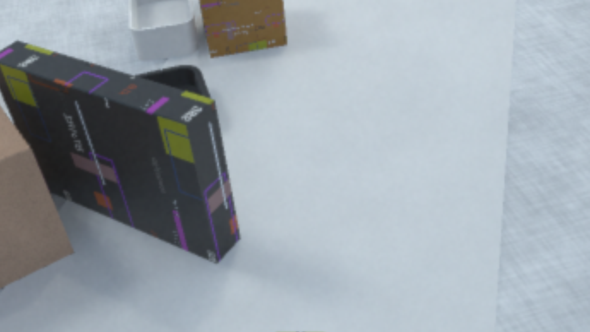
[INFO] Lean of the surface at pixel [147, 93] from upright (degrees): 90°
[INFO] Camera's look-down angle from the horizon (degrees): 38°
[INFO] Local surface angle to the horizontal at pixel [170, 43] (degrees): 90°
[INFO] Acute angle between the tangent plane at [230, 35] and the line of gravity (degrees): 0°
